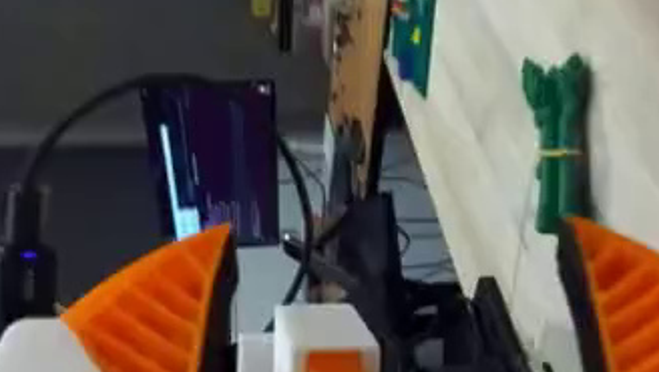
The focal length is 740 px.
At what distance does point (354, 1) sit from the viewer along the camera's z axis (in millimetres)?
1859

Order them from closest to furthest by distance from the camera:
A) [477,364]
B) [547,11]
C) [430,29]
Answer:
[547,11], [477,364], [430,29]

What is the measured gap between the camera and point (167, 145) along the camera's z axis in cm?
228.2

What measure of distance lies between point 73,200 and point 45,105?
1.613 ft

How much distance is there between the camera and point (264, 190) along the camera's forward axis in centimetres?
241.3

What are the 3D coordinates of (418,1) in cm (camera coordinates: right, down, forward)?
(9.1, -18.6, 74.4)

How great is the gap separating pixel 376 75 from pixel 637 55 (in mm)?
1252

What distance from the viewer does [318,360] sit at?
252 mm

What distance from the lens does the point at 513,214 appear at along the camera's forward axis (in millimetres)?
512

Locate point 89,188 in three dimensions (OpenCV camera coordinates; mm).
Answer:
(-1113, 12, 3521)

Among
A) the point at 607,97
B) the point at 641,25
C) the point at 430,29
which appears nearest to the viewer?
the point at 641,25

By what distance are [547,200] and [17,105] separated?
11.615 feet

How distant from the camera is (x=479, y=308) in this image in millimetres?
564

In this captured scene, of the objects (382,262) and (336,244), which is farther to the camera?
(336,244)

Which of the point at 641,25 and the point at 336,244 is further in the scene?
the point at 336,244

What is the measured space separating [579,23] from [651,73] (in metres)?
0.08

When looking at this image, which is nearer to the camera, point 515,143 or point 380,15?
point 515,143

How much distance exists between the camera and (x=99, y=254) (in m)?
3.21

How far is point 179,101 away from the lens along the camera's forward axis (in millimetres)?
2193

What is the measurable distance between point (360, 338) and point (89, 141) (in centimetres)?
368.6

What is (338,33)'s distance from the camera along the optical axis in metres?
2.11

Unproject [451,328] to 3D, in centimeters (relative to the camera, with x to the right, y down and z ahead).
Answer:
(11.9, 13.9, 70.5)

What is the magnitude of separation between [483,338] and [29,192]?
339mm
